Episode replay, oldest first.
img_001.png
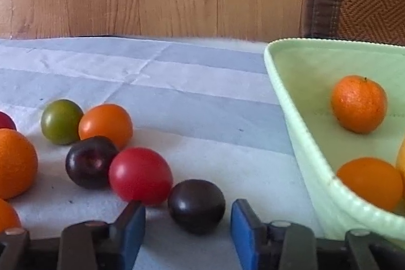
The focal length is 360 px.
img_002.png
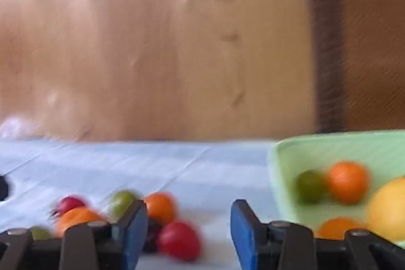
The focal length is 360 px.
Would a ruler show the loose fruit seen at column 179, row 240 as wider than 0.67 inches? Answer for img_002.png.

yes

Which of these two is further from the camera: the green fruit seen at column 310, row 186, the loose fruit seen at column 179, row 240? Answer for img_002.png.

the green fruit

